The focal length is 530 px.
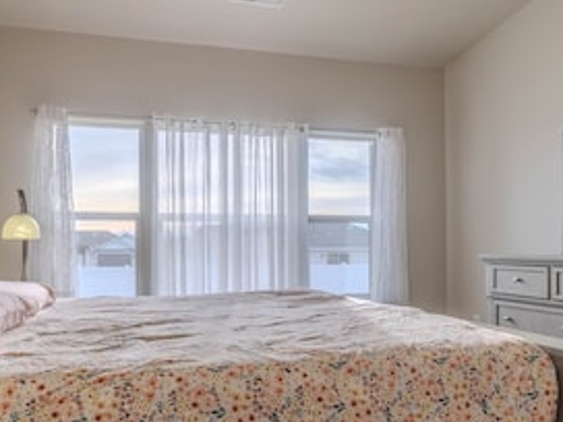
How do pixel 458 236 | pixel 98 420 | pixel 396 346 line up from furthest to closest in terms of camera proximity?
pixel 458 236, pixel 396 346, pixel 98 420

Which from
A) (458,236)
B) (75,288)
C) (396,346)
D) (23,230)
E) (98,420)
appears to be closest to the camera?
(98,420)

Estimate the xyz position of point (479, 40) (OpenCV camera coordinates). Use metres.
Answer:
(1.62, -1.39, 4.73)

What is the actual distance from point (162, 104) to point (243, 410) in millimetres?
3344

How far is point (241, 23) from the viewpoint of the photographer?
4.10 metres

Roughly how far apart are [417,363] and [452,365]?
0.11 metres

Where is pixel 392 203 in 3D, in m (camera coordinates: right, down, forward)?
(0.94, -0.04, 4.75)

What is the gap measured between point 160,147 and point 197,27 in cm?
94

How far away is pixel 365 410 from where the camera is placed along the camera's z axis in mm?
1370

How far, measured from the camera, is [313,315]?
7.14 feet

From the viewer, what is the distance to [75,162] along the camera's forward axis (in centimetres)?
405

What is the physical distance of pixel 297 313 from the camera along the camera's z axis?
2.25 meters

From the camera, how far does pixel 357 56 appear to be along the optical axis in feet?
15.6

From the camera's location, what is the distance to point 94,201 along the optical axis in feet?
13.4

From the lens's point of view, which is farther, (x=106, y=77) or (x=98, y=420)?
(x=106, y=77)

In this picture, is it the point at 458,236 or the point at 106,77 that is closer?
the point at 106,77

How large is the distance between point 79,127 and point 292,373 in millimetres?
3349

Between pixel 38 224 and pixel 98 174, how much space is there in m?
0.72

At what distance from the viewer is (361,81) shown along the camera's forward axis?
4.83 m

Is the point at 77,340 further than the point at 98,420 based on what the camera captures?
Yes

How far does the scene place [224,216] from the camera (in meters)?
4.28

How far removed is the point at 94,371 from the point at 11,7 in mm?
3385

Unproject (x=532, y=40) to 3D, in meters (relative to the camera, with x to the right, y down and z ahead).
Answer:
(1.82, -1.23, 4.21)
